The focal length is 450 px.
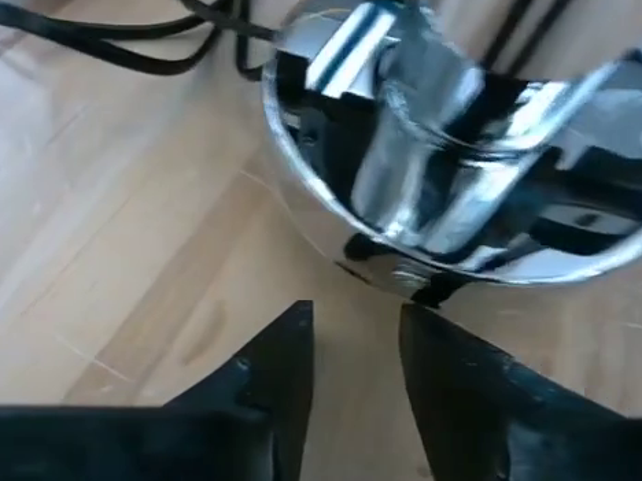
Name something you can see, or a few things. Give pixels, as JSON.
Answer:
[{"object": "socket", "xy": [479, 156]}]

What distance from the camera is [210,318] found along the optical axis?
0.364ft

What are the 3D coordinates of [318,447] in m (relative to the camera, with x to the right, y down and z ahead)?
(-0.001, 0.045, 0.096)

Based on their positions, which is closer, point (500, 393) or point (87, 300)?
point (500, 393)

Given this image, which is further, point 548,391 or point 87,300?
point 87,300

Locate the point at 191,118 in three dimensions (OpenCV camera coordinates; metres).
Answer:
(-0.044, -0.041, 0.149)

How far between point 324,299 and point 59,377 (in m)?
0.066

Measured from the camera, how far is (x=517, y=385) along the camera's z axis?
0.212 ft

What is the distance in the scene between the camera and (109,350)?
0.341 ft

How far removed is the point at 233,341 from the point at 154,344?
1.9cm

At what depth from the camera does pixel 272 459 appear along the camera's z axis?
0.062 m

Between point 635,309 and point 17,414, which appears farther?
point 635,309

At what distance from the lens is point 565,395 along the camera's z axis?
0.206 feet

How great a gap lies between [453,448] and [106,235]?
101 mm

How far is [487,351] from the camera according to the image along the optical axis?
7.7cm

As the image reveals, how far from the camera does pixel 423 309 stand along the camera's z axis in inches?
3.92

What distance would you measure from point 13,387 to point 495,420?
10.1 centimetres

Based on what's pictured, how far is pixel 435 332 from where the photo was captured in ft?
0.282
